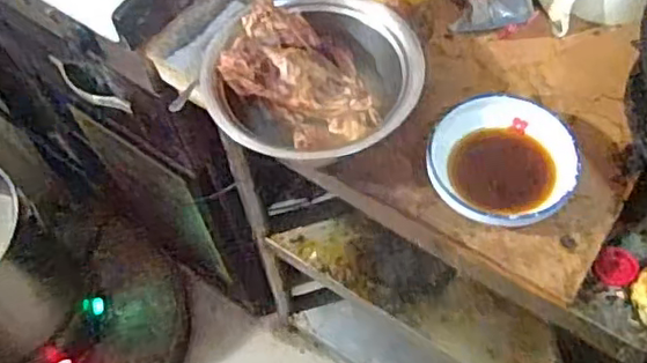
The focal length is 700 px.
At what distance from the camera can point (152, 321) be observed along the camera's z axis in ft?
5.137

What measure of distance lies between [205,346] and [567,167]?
1.057 metres

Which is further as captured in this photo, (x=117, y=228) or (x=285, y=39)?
(x=117, y=228)

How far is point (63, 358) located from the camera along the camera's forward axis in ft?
4.774

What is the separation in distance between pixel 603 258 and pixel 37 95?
1.065 meters

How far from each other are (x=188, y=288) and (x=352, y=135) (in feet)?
2.956

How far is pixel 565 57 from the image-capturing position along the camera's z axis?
903mm

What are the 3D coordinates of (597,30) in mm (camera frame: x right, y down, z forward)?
(358, -197, 919)

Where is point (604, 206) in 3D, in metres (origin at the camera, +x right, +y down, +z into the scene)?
(0.310, 0.027, 0.776)

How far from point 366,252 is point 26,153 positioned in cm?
79.0

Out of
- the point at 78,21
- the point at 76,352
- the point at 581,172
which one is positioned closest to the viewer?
the point at 581,172

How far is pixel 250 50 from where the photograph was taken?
0.776 metres

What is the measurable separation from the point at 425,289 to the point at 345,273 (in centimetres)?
13.4

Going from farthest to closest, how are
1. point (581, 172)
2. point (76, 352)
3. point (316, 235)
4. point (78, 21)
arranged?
point (76, 352) > point (316, 235) > point (78, 21) > point (581, 172)

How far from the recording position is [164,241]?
1.583 m

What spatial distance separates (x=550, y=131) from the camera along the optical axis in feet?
2.597

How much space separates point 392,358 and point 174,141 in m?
0.678

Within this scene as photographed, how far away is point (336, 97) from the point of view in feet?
2.642

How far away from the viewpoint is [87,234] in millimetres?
1557

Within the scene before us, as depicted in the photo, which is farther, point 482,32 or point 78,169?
point 78,169

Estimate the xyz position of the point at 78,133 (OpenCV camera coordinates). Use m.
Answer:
(-0.491, -0.096, 1.410)

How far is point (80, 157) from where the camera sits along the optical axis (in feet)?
4.813
